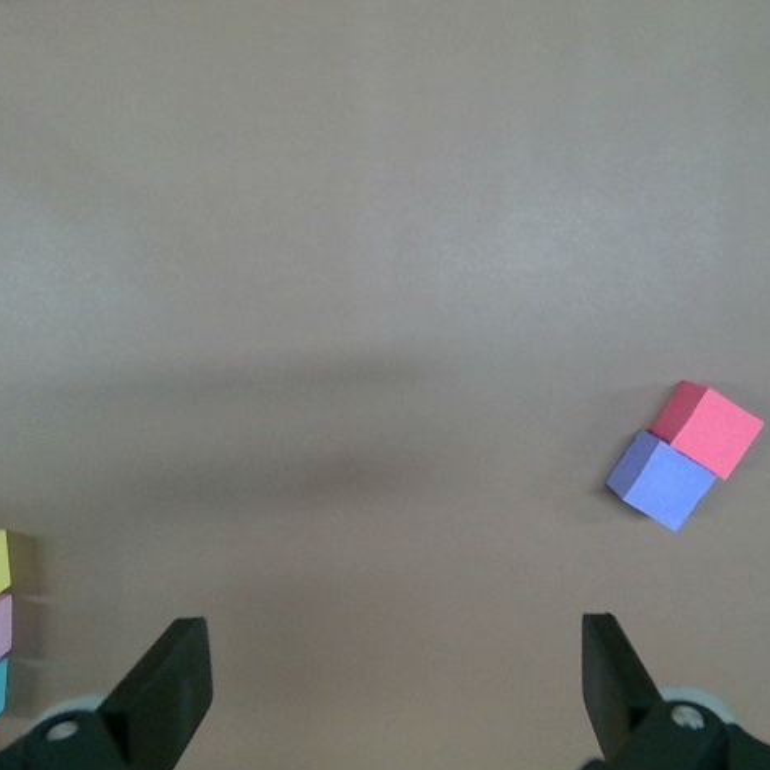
Prompt: What 3D move in camera directions (left/right, up/down, forward/back) takes the pink block at <702, 424> to the position of the purple block at <654, 478>?
Response: 4.0 cm to the left / 4.7 cm down / 0.3 cm forward

Prompt: Is the pink block at <702, 424> skinnier than 10 cm?
Response: yep

Prompt: Is the purple block at <654, 478> wider than a width of 3 cm?
Response: yep

